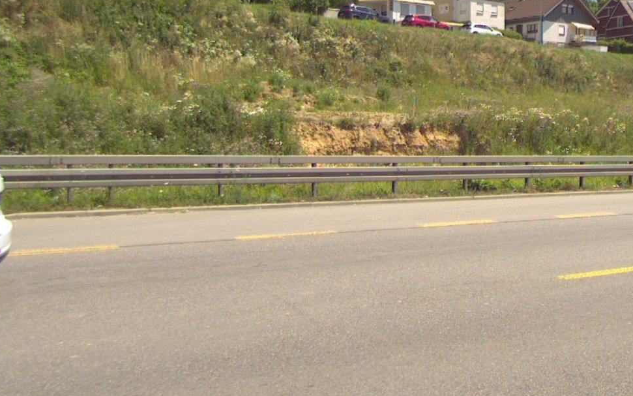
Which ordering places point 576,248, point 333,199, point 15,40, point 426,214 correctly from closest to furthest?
point 576,248, point 426,214, point 333,199, point 15,40

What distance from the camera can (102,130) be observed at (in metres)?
15.6

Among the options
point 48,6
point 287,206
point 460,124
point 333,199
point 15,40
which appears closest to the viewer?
point 287,206

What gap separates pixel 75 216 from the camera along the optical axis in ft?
18.5

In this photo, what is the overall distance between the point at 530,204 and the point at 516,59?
37752 millimetres

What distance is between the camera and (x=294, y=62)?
33.7 m

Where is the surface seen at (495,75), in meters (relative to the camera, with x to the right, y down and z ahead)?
(12.52, -8.19, 43.26)

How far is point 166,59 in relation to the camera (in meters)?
29.2

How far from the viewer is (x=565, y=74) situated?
4786 centimetres

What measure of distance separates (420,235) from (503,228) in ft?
5.09

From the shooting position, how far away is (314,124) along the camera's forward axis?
19.7 metres

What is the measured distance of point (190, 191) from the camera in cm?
1298

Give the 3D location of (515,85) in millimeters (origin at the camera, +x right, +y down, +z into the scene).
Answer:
(13911, -7442, 43057)

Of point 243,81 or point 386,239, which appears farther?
point 243,81

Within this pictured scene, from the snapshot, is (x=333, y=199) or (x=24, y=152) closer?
(x=24, y=152)

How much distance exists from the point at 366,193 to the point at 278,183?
106 inches

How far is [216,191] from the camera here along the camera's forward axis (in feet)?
41.4

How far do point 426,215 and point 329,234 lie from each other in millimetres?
2382

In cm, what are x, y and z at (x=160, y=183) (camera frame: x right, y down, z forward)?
(-334, -32, 1448)

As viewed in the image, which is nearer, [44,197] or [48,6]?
[44,197]

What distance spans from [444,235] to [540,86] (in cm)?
3883

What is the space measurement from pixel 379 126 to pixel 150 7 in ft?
53.9

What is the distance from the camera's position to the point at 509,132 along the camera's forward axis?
68.7 feet
